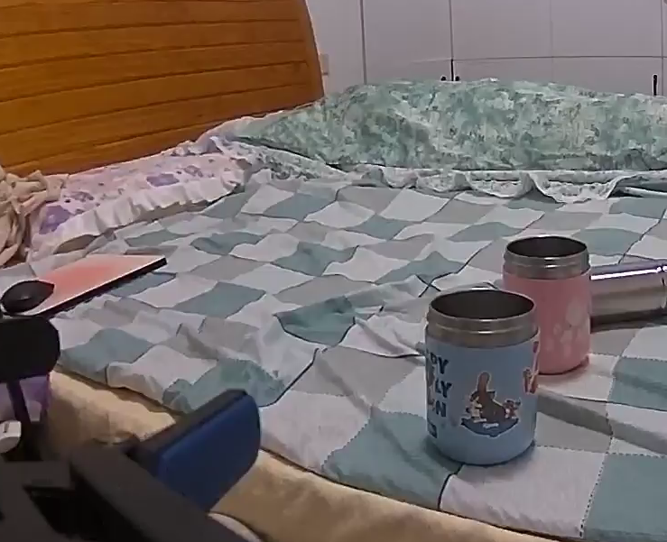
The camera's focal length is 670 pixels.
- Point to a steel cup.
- column 634, row 291
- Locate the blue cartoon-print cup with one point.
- column 482, row 377
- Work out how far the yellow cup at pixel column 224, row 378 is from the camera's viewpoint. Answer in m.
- This image doesn't seem to have a yellow cup in it.
